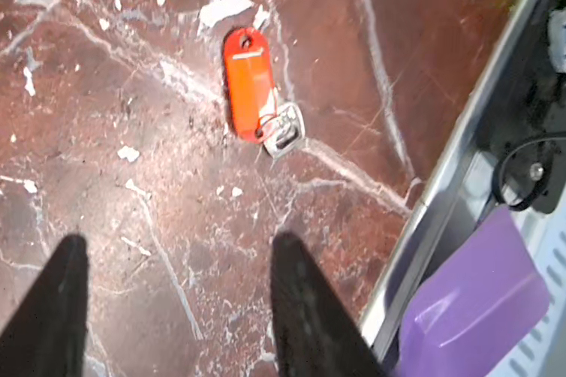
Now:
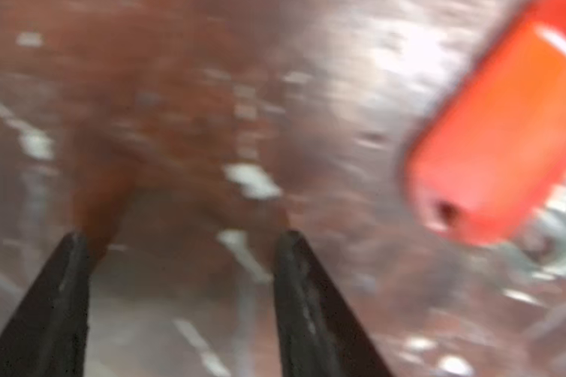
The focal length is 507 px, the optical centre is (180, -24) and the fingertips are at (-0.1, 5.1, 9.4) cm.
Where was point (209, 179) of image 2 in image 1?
[110, 163]
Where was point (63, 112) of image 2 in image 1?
[38, 164]
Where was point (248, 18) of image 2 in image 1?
[102, 86]
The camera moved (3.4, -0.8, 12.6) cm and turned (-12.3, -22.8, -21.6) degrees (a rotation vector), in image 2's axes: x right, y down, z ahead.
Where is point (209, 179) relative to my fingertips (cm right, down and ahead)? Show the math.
Same point in image 1: (110, 163)
Lens distortion: small, but non-square pixels can throw off triangulation
Depth by eye ≈ 9.4 cm
Right of the camera ≈ 0.5 cm
Down from the camera ≈ 3.5 cm
Offset = (right, down, depth) − fingertips = (0.5, 3.5, 9.4) − (-0.1, 5.1, 9.4) = (0.6, -1.6, 0.0) cm
Between the fingers? maybe
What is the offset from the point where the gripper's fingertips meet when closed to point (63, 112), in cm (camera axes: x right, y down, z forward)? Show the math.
Same point in image 1: (38, 164)
Lens distortion: small
With the camera's turn undone = (38, 164) rotated by (12.3, 22.8, 21.6) degrees = (207, 20)
Shift in x = 207 − 63 = 144 px
Pixels from centre = 207 − 180 = 27 px
Depth = (focal length × move right − pixels from centre × move ahead) ÷ shift = (507 × 3.4 − 27 × 12.6) ÷ 144 = (1723.8 − 340.2) ÷ 144 = 1383.6 ÷ 144 = 9.6 cm
Right of the camera ≈ -2.2 cm
Down from the camera ≈ 2.4 cm
Offset = (right, down, depth) − fingertips = (-2.2, 2.4, 9.6) − (-0.1, 5.1, 9.4) = (-2.1, -2.7, 0.2) cm
Between the fingers? no
